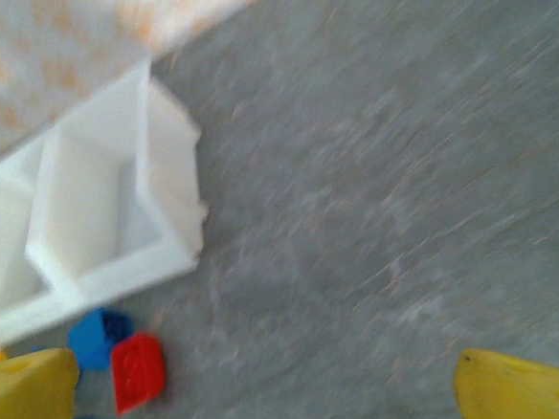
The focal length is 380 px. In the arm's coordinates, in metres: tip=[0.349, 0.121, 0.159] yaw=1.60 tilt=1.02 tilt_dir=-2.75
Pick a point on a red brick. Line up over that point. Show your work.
Red brick: pixel (136, 372)
Spot straight below the gripper: (398, 392)
Gap right in the image ~ -0.179 m
Gap up in the image ~ 0.017 m
Image right, in the arm's axes = (cos(yaw), sin(yaw)) = (cos(1.60), sin(1.60)) = (-0.029, 1.000)
Image up, in the arm's axes = (-sin(yaw), cos(yaw)) = (-1.000, -0.029)
Move = gap right * image right + gap up * image up = -0.179 * (-0.029, 1.000) + 0.017 * (-1.000, -0.029) = (-0.012, -0.179) m
New position = tip + move = (0.349, 0.121) + (-0.012, -0.179) = (0.337, -0.058) m
Length of the move = sqrt((-0.012)**2 + (-0.179)**2) = 0.179 m
Already lined up (within 0.02 m)? 0.179 >= 0.02, so no
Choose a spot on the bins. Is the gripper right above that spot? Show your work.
Bins: pixel (170, 172)
Spot straight below the gripper: (398, 392)
Gap right in the image ~ -0.141 m
Gap up in the image ~ 0.164 m
Image right, in the arm's axes = (cos(yaw), sin(yaw)) = (cos(1.60), sin(1.60)) = (-0.029, 1.000)
Image up, in the arm's axes = (-sin(yaw), cos(yaw)) = (-1.000, -0.029)
Move = gap right * image right + gap up * image up = -0.141 * (-0.029, 1.000) + 0.164 * (-1.000, -0.029) = (-0.160, -0.146) m
New position = tip + move = (0.349, 0.121) + (-0.160, -0.146) = (0.189, -0.025) m
Length of the move = sqrt((-0.160)**2 + (-0.146)**2) = 0.217 m
Lined up (within 0.02 m)? 0.217 >= 0.02, so no
